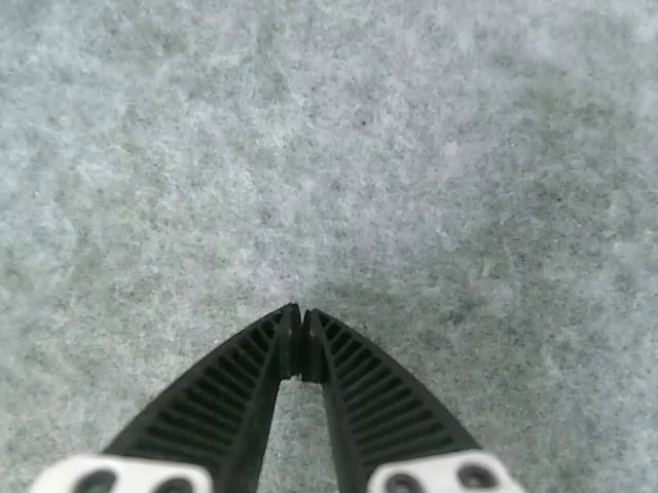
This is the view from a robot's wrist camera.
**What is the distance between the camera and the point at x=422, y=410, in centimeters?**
about 8.9 centimeters

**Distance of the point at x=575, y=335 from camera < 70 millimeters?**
no

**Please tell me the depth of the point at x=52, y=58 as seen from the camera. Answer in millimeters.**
about 139 millimeters

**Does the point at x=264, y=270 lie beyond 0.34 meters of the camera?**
no

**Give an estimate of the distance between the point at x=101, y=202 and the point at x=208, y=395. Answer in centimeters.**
about 7.6 centimeters

